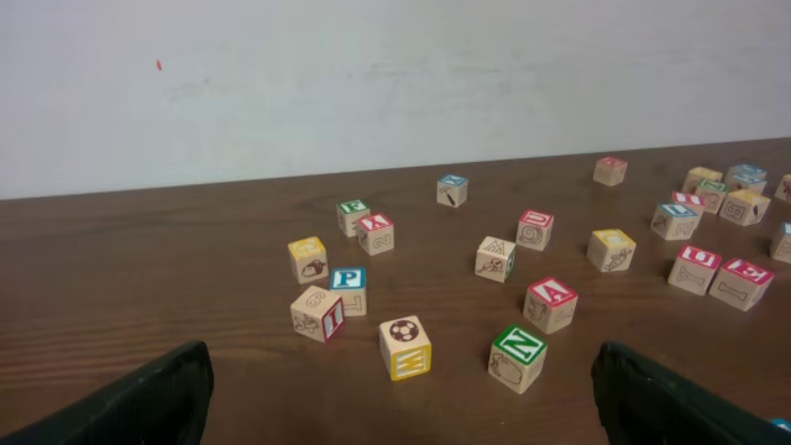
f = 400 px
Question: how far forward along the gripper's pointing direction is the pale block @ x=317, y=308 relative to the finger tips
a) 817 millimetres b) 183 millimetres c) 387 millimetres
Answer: b) 183 millimetres

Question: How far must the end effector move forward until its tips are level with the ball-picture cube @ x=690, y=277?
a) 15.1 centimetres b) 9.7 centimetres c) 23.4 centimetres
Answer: c) 23.4 centimetres

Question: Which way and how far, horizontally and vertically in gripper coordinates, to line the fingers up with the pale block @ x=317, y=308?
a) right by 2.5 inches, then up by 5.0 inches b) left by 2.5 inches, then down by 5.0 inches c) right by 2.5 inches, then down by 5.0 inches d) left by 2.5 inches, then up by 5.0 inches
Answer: b) left by 2.5 inches, then down by 5.0 inches

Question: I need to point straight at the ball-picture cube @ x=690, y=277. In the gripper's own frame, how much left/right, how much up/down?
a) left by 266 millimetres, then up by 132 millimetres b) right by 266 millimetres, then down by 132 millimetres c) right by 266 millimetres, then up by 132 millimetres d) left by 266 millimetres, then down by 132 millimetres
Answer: b) right by 266 millimetres, then down by 132 millimetres

